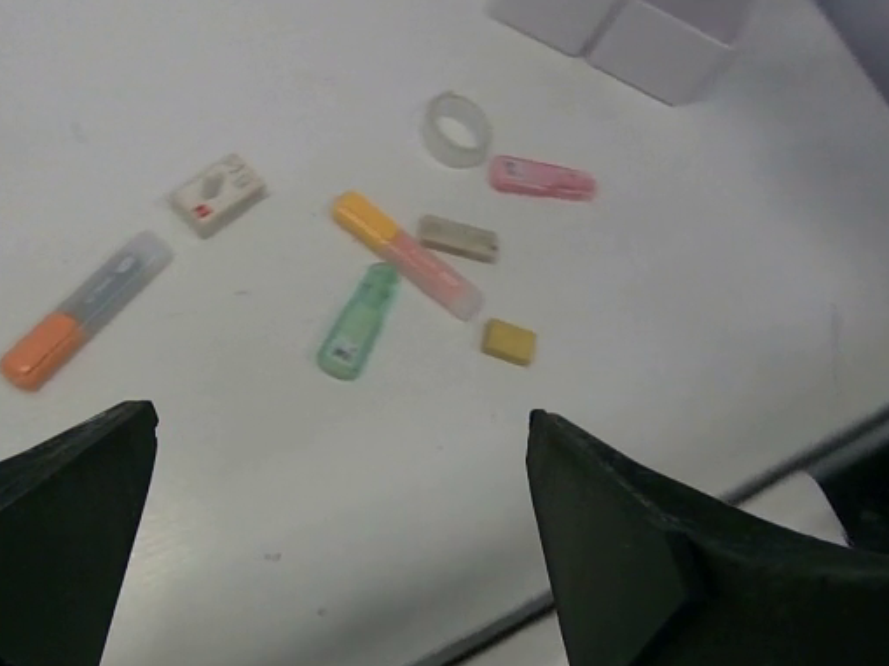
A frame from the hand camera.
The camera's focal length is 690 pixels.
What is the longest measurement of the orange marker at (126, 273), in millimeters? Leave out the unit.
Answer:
117
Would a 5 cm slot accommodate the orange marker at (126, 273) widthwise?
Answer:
yes
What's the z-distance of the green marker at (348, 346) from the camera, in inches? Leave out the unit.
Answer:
17
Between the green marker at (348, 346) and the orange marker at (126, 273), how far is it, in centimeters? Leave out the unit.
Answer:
14
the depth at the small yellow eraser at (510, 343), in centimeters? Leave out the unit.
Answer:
45
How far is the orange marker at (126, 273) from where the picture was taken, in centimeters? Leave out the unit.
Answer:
40
